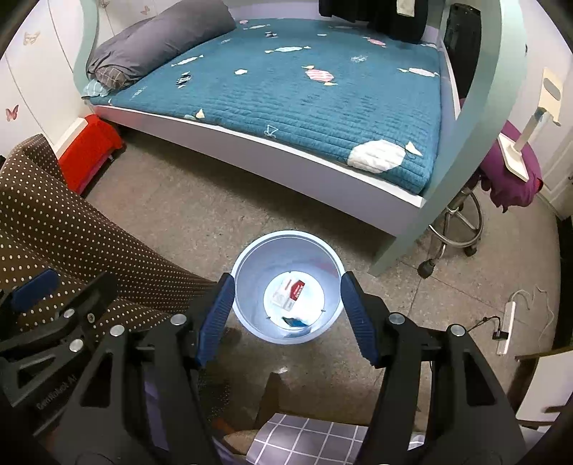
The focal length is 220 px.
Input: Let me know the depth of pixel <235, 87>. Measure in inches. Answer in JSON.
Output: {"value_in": 20.8}
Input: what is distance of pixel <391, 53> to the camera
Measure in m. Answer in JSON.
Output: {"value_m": 0.621}
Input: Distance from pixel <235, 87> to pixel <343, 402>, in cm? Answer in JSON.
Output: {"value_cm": 99.5}
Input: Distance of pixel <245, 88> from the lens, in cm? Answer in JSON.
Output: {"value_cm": 51.7}
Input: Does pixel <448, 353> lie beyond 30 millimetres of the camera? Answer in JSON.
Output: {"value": true}
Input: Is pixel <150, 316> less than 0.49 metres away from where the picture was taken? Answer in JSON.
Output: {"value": true}
